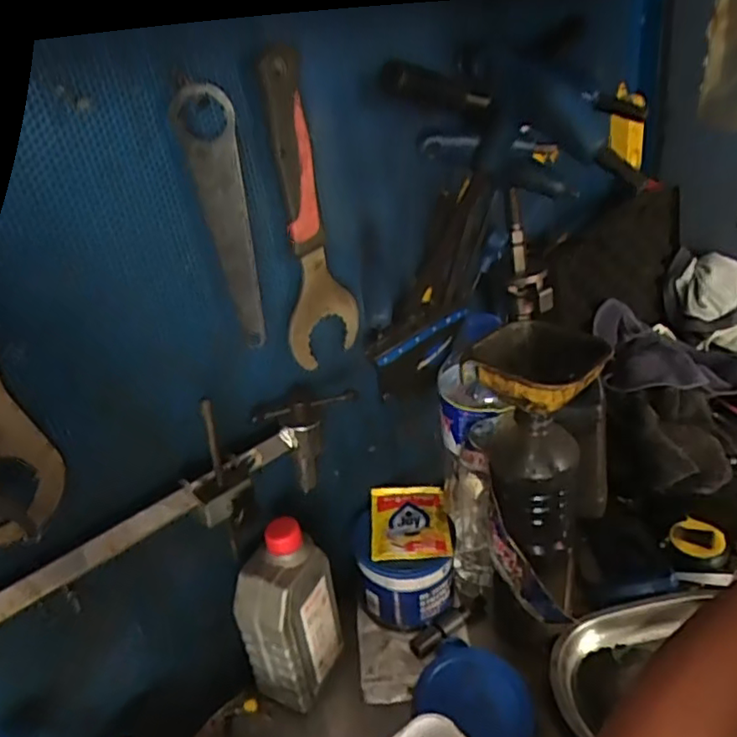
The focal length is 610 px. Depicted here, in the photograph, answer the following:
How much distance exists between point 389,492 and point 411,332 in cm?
19.5

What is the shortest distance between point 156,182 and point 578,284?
0.555 metres

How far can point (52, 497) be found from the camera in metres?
0.406

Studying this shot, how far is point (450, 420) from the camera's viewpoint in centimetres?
57.4

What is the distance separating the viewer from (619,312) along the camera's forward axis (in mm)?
796

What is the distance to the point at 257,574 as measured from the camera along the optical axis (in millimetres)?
529

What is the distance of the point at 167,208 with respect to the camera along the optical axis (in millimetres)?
424

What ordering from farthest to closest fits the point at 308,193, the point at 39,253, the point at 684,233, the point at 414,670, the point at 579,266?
the point at 684,233
the point at 579,266
the point at 414,670
the point at 308,193
the point at 39,253

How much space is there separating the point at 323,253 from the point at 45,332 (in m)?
0.217

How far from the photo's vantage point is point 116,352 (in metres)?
0.459

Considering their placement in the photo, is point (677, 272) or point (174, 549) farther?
point (677, 272)

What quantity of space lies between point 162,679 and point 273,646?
10.3 cm

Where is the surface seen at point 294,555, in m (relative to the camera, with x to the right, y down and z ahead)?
(-0.063, 0.160, 0.525)

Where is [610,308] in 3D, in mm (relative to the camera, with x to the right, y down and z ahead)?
(311, -77, 788)

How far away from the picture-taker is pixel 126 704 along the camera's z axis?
0.508 metres

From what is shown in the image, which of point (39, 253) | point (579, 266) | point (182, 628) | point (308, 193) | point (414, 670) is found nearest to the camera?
point (39, 253)

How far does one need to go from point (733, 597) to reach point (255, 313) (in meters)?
0.365

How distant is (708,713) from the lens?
1.133 ft

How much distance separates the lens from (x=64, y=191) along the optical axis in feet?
1.364

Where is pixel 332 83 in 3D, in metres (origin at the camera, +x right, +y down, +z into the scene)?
(-0.030, -0.236, 0.506)

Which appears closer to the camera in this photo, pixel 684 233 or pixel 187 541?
pixel 187 541

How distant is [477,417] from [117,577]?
324 mm

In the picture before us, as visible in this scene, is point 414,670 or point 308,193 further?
point 414,670
